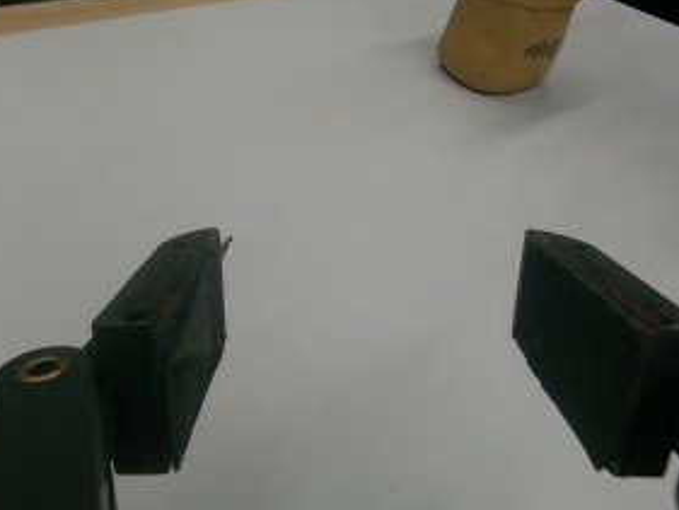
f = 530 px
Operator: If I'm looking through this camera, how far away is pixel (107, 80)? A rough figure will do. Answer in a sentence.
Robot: The depth of pixel (107, 80) is 0.31 meters.
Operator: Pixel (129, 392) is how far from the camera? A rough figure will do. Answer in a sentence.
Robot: The camera's distance to pixel (129, 392) comes out to 0.07 meters.
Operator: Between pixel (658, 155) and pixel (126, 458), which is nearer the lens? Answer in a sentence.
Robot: In this photo, of pixel (126, 458) and pixel (658, 155), the one closer to the camera is pixel (126, 458).
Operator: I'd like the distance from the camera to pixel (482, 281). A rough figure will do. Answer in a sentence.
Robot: The depth of pixel (482, 281) is 0.24 meters.
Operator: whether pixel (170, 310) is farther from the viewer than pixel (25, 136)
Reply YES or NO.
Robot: NO
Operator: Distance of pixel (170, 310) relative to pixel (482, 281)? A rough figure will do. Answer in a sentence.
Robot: Measured in 3D, the distance from pixel (482, 281) to pixel (170, 310) is 0.19 meters.
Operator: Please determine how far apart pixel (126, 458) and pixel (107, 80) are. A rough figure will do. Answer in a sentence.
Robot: Pixel (126, 458) and pixel (107, 80) sit about 0.30 meters from each other.
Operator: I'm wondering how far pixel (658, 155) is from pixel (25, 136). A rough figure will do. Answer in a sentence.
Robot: The vector from pixel (25, 136) to pixel (658, 155) has a length of 0.37 meters.
